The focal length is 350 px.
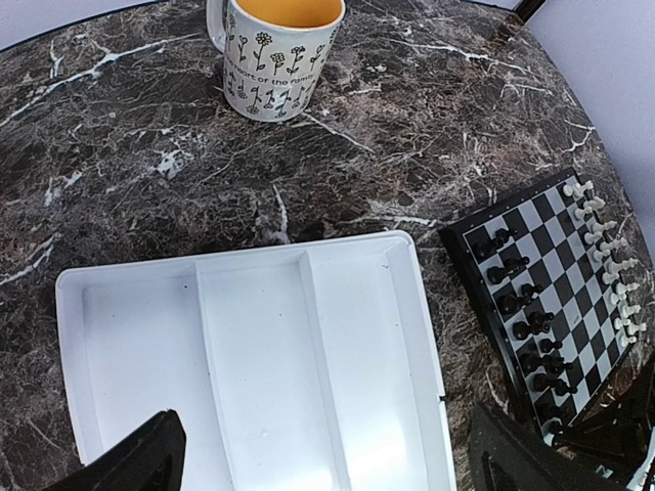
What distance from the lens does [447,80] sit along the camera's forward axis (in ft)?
1.319

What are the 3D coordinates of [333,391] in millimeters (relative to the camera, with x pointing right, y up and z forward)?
(11, -108, 249)

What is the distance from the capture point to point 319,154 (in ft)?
1.049

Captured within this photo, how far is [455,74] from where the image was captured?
1.350 ft

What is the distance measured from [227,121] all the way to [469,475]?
0.409 meters

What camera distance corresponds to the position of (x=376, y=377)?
27.1cm

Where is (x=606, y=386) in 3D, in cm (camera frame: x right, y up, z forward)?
(36.8, -17.8, 32.0)

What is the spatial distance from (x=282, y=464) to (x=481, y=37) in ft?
2.092

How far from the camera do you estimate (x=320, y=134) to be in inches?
12.86

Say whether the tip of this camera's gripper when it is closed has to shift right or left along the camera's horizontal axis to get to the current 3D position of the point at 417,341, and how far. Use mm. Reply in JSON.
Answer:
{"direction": "right", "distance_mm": 76}

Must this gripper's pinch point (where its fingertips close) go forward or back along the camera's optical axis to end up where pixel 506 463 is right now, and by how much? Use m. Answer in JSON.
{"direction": "back", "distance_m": 0.024}

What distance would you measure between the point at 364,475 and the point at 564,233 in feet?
1.155

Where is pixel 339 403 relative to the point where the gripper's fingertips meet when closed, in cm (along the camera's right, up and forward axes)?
(1.4, -6.9, 16.6)

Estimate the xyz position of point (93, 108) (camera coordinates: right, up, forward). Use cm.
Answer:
(-22.0, 13.5, 27.7)

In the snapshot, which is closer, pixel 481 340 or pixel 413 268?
pixel 413 268

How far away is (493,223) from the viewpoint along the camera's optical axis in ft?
1.084

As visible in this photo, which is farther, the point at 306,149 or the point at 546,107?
the point at 546,107

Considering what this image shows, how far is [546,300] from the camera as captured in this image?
0.322m

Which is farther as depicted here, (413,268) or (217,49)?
(217,49)

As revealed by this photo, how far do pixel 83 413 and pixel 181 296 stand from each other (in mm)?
118

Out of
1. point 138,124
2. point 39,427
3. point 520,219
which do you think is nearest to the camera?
point 39,427

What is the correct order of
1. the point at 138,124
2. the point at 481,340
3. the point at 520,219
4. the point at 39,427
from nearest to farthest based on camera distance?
the point at 39,427 < the point at 138,124 < the point at 481,340 < the point at 520,219

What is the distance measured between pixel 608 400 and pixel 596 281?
170mm

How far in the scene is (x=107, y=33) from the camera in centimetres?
30.4

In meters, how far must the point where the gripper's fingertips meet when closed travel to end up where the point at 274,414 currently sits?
0.172

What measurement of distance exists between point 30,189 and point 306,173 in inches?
10.28

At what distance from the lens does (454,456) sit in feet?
0.885
